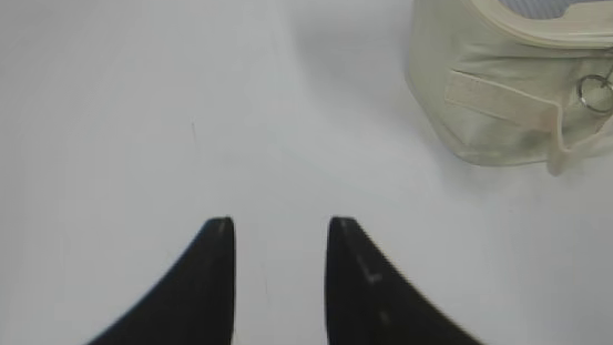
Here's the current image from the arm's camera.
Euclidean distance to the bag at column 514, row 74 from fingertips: 32.9 cm.
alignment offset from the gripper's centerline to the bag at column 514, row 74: Right 17.3 cm, then down 4.3 cm.
